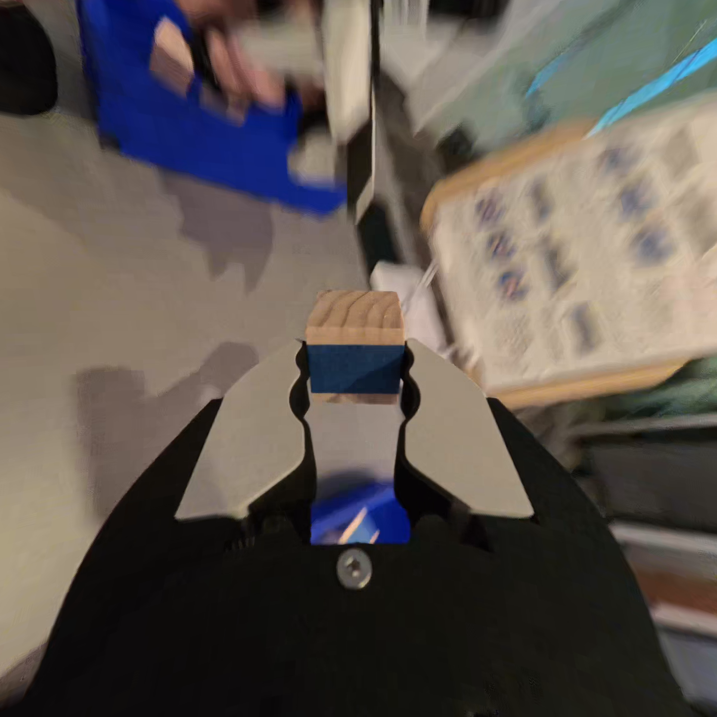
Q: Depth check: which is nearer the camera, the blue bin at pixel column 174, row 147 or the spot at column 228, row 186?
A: blue bin at pixel column 174, row 147
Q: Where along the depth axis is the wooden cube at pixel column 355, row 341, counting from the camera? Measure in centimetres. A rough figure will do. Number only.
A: 12
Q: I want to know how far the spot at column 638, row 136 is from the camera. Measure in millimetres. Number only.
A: 359
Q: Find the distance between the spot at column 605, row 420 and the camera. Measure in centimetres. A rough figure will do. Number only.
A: 416
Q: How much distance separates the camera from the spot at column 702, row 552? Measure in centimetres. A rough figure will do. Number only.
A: 202
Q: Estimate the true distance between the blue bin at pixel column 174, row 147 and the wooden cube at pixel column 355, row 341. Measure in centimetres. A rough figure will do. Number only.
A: 33
